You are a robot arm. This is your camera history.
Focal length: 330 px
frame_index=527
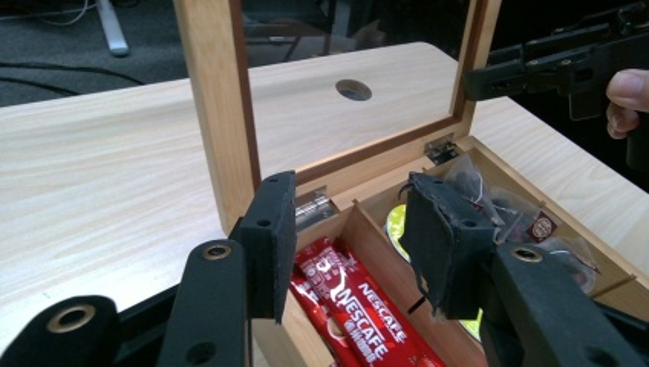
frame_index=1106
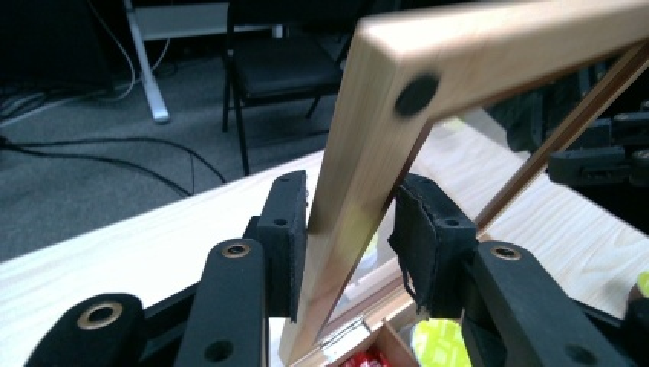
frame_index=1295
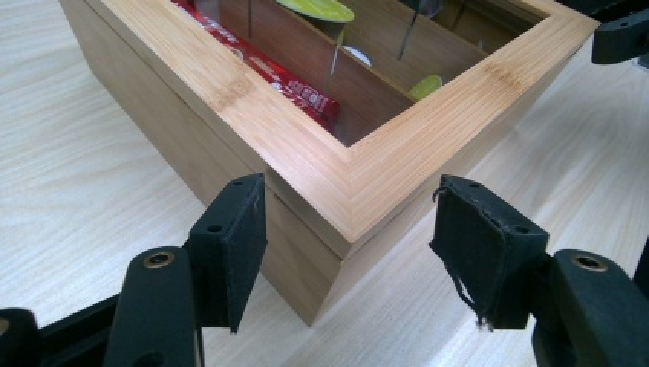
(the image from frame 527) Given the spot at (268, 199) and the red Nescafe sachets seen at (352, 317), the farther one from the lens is the red Nescafe sachets seen at (352, 317).
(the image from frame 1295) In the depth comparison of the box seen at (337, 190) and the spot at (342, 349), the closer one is the box seen at (337, 190).
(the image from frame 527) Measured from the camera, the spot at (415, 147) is 25 centimetres away.
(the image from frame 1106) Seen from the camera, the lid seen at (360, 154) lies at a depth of 7 centimetres.
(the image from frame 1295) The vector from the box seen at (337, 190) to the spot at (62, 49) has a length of 26 centimetres.
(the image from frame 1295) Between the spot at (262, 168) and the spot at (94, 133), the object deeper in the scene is the spot at (94, 133).
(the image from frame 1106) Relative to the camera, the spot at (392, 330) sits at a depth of 25 centimetres.
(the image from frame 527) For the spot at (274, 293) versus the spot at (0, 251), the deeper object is the spot at (0, 251).
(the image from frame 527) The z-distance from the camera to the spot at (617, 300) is 23 centimetres.
